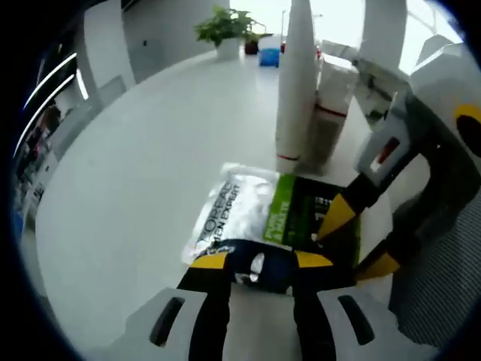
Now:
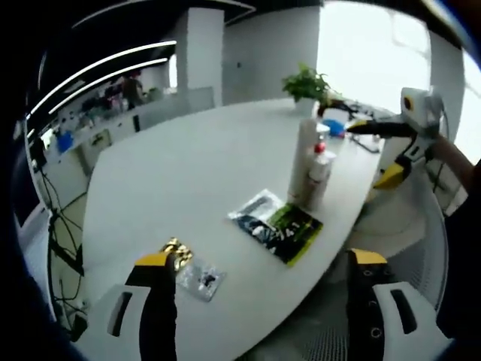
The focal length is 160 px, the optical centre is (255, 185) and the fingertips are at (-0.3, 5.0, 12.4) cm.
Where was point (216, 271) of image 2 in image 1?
out of view
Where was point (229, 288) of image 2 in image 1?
out of view
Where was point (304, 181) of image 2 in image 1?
[308, 124]
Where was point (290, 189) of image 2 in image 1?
[282, 149]
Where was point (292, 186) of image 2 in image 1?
[288, 142]
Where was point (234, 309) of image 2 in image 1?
out of view
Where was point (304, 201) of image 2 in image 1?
[311, 160]
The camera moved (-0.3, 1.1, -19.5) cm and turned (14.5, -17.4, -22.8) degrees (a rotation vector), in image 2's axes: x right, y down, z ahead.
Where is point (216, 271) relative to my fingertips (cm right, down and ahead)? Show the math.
Match in image 1: out of view, so can't triangulate
Estimated depth ≈ 22.6 cm
Right of the camera ≈ -6.3 cm
Down from the camera ≈ 13.9 cm
Offset = (right, down, depth) − fingertips = (-6.3, 13.9, 22.6) − (-0.3, 5.0, 12.4) = (-6.0, 8.9, 10.2) cm
Between the fingers? no
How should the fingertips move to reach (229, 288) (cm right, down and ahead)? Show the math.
Match in image 1: out of view, so can't triangulate
Estimated depth ≈ 20.4 cm
Right of the camera ≈ -4.0 cm
Down from the camera ≈ 15.6 cm
Offset = (right, down, depth) − fingertips = (-4.0, 15.6, 20.4) − (-0.3, 5.0, 12.4) = (-3.7, 10.6, 8.0) cm
Between the fingers? no
